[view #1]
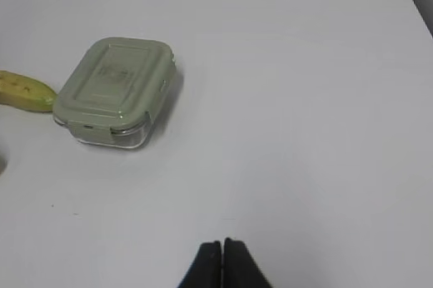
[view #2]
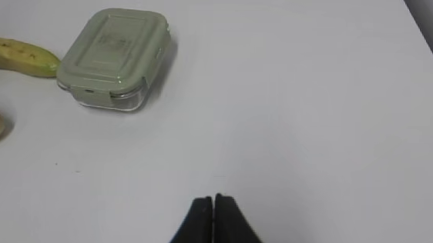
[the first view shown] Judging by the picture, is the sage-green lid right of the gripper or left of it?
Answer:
left
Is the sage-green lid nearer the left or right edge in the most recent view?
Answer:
left
